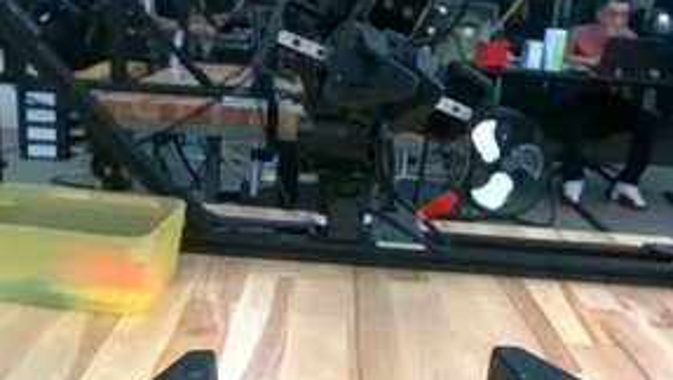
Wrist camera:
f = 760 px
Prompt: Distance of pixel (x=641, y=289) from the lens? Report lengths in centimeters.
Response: 74.6 cm

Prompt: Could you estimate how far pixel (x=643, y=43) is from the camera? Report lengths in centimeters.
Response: 448.3 cm

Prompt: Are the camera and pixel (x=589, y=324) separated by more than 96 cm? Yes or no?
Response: No

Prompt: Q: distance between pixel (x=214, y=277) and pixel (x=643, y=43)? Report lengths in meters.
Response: 4.309 m

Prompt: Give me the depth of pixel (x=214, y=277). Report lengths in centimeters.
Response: 68.7 cm

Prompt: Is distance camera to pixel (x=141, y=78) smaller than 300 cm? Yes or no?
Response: Yes

